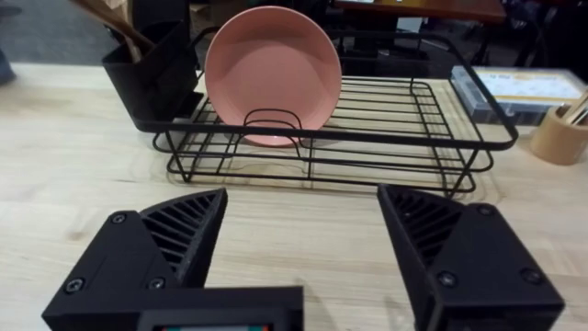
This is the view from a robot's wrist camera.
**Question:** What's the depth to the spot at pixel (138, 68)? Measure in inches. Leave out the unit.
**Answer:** 14.9

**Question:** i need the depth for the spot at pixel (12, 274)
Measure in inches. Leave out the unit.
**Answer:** 12.4

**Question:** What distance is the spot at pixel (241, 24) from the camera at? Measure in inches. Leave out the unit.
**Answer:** 16.3

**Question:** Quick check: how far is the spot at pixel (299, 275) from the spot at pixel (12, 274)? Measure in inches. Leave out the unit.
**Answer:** 10.6

